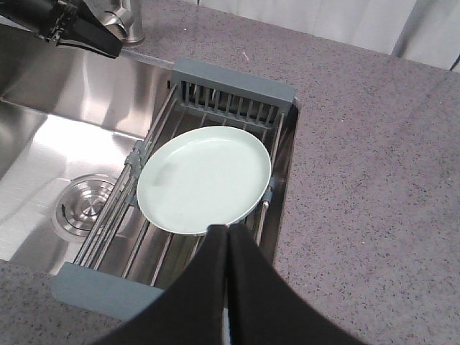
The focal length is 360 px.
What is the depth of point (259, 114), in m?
0.57
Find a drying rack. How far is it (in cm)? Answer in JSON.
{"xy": [210, 95], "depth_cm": 57.1}
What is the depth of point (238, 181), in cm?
46.7
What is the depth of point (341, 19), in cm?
62.3
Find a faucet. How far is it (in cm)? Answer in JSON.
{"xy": [122, 19], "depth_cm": 51.6}
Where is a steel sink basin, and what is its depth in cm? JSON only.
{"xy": [77, 108], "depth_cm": 68.1}
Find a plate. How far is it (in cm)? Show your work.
Pixel: (206, 177)
Edge pixels: (139, 203), (269, 155)
Span in the image = sqrt((269 - 139)**2 + (203 - 155)**2) = 139 px
Actual span ~ 17.9 cm
Depth = focal length * actual span / span in the image = 360 * 17.9 / 139 = 46.4 cm
